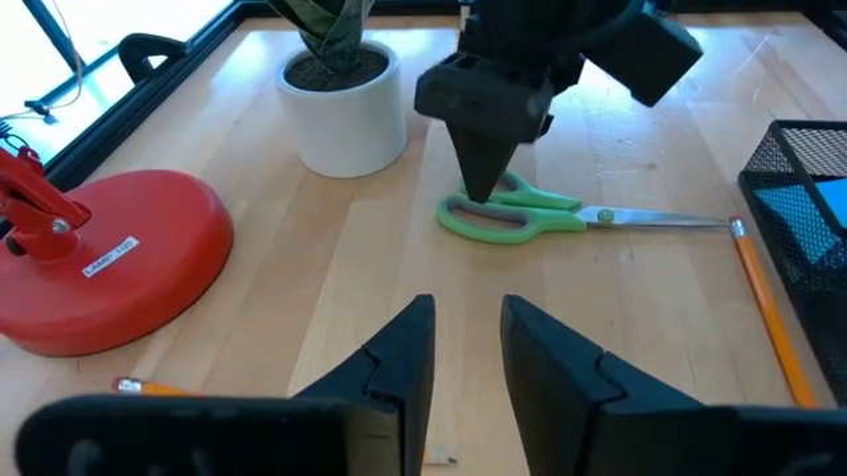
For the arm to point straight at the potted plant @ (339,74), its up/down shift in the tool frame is 6.4 cm up.
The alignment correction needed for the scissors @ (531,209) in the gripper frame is 6.3 cm right and 2.7 cm down.
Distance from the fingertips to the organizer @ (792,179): 26.7 cm.
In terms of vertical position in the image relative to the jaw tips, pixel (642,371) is further down.
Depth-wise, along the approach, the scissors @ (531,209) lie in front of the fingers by 20.0 cm.
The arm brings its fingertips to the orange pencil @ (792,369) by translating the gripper 18.4 cm right, 8.6 cm down and 9.3 cm forward.
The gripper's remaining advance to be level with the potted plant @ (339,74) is 25.0 cm.
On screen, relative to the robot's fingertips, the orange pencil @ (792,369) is lower.
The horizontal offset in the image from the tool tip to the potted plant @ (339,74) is 7.8 cm left.
